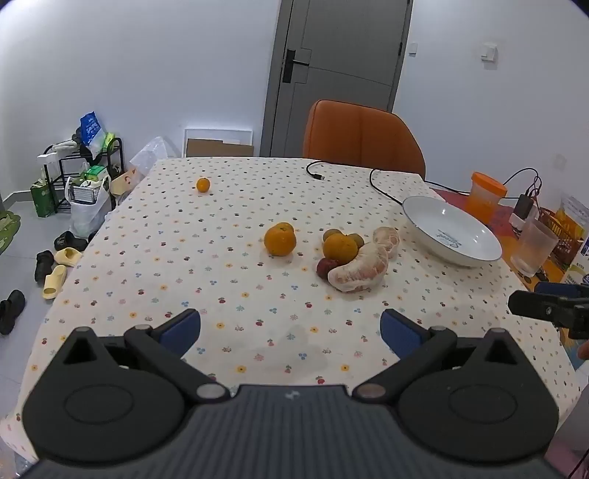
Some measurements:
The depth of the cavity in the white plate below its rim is 3 centimeters.
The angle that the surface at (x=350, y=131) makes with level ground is 68°.
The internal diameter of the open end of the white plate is 19 centimeters.
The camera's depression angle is 34°.
